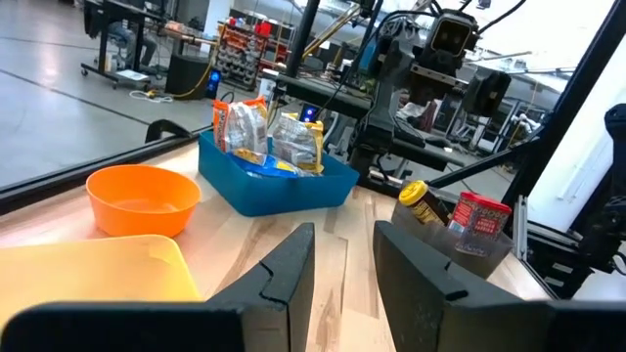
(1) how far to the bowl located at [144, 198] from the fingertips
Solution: 37.6 centimeters
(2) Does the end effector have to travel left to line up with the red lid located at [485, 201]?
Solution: no
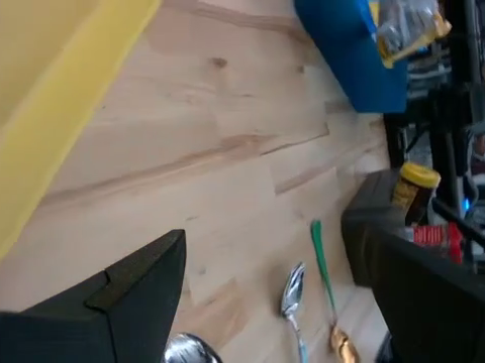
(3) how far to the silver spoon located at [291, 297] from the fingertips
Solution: 21.4 centimeters
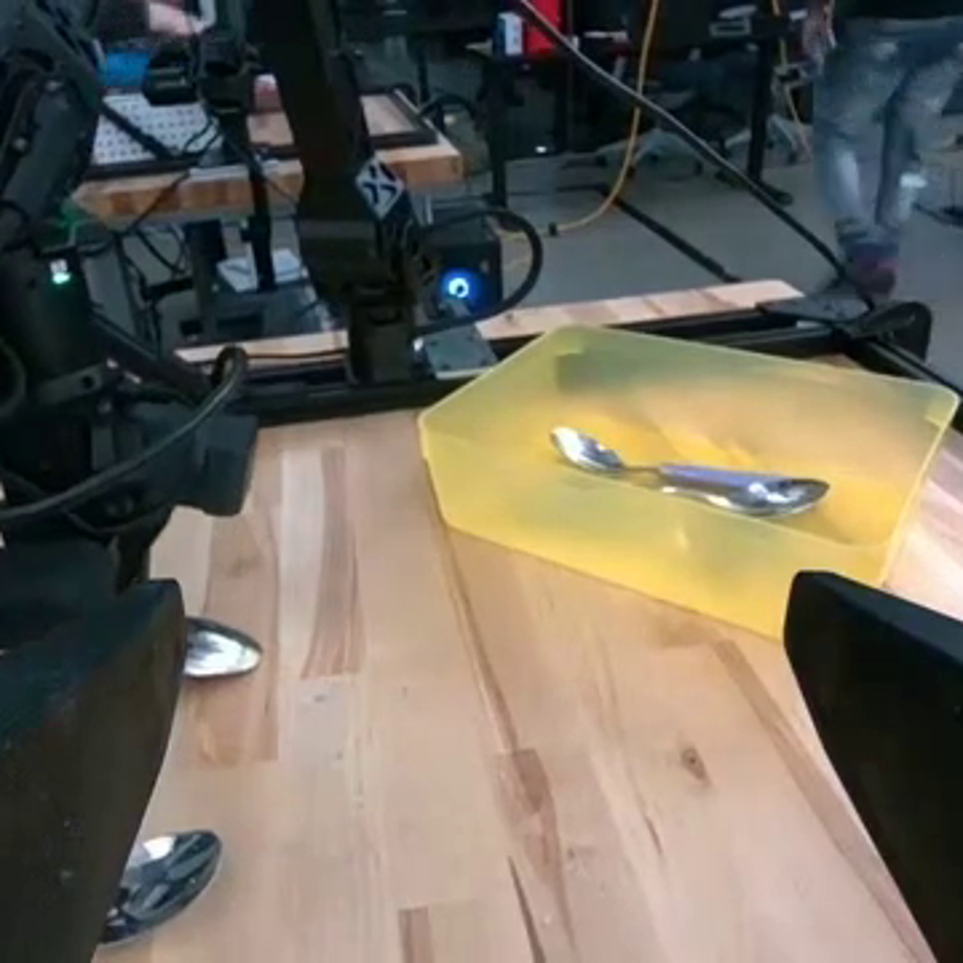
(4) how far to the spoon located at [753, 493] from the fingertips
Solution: 42.7 centimeters
